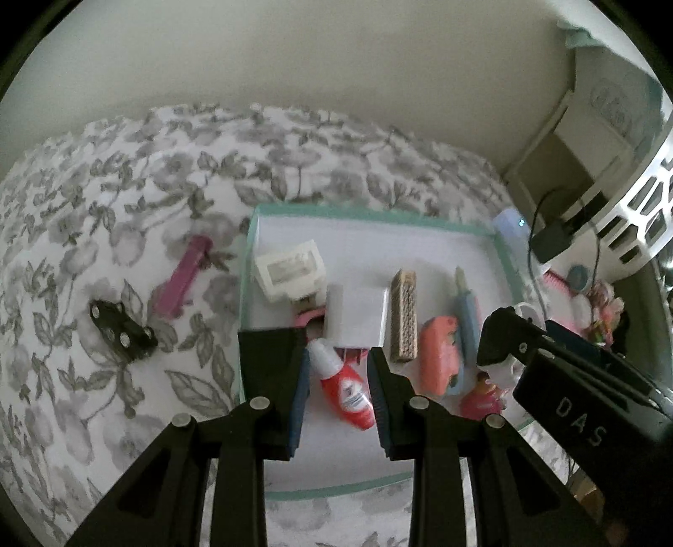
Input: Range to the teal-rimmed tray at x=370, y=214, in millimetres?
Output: It's roughly 245 mm from the lens.
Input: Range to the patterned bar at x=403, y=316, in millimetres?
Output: It's roughly 208 mm from the lens.
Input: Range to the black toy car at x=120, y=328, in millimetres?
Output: It's roughly 144 mm from the lens.
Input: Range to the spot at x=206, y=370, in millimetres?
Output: It's roughly 177 mm from the lens.
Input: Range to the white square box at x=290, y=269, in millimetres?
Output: It's roughly 197 mm from the lens.
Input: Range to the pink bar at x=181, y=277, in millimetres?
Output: It's roughly 196 mm from the lens.
